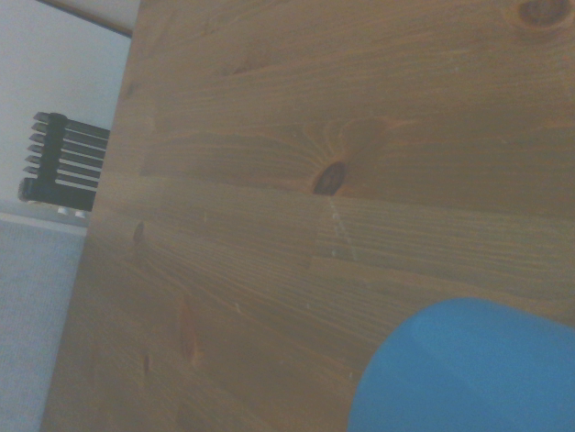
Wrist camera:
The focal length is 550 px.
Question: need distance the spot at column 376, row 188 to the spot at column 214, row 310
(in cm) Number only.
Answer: 17.5

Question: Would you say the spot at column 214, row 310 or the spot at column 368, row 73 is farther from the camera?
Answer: spot at column 214, row 310

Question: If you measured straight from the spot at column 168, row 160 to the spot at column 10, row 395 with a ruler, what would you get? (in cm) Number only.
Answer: 40.1

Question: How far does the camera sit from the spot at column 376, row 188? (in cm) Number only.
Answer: 29.4

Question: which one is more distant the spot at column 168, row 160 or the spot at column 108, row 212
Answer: spot at column 108, row 212

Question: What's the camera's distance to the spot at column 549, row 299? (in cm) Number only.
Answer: 20.5

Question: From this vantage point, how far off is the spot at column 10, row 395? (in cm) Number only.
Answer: 71.1

